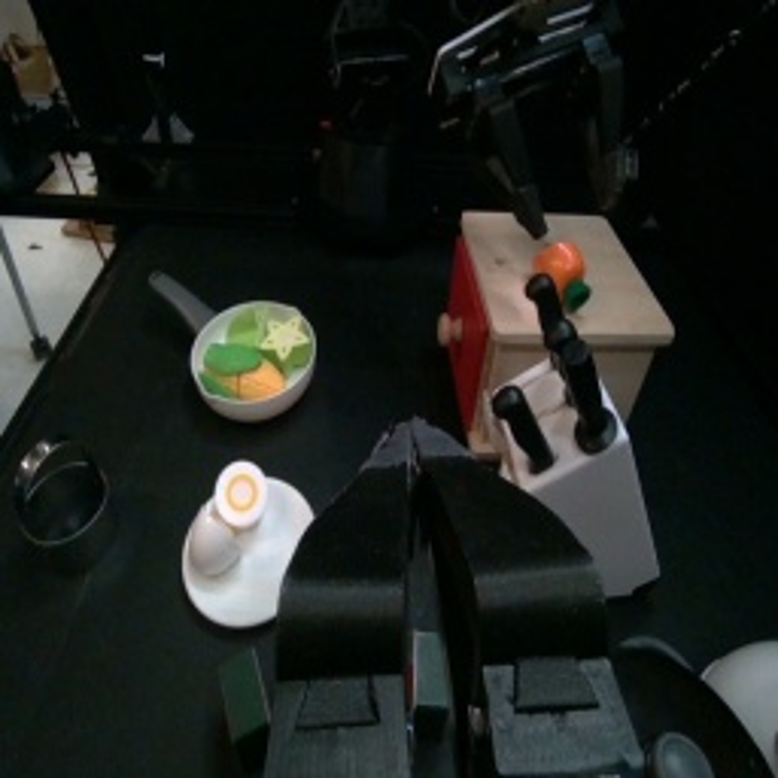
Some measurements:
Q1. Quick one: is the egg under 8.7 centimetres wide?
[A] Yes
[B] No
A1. A

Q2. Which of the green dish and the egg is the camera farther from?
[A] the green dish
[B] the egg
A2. A

